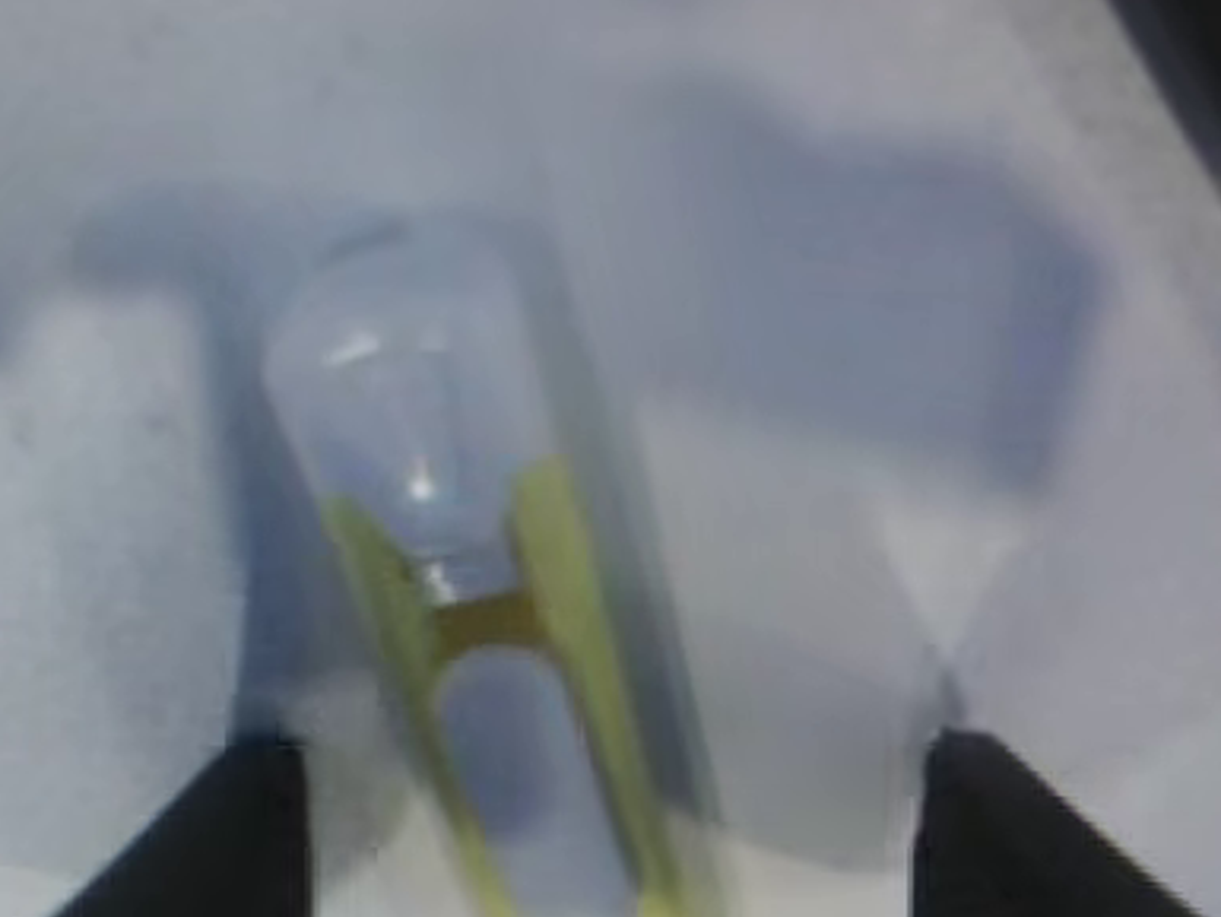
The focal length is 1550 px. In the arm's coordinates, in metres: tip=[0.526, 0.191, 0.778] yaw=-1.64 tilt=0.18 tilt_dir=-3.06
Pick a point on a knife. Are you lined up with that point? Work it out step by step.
Knife: at (521, 813)
Where the gripper would land: (611, 849)
Error right in the image ≈ -0.007 m
Error up in the image ≈ 0.011 m
Image right, in the arm's axes = (cos(yaw), sin(yaw)) = (cos(-1.64), sin(-1.64)) = (-0.069, -0.998)
Image up, in the arm's axes = (-sin(yaw), cos(yaw)) = (0.998, -0.069)
Move = error right * image right + error up * image up = -0.007 * (-0.069, -0.998) + 0.011 * (0.998, -0.069) = (0.011, 0.006) m
Target = tip + move = (0.526, 0.191) + (0.011, 0.006) = (0.537, 0.197) m
Length of the move = sqrt(0.011^2 + 0.006^2) = 0.013 m
Lined up (within 0.02 m)? 0.013 < 0.02, so yes
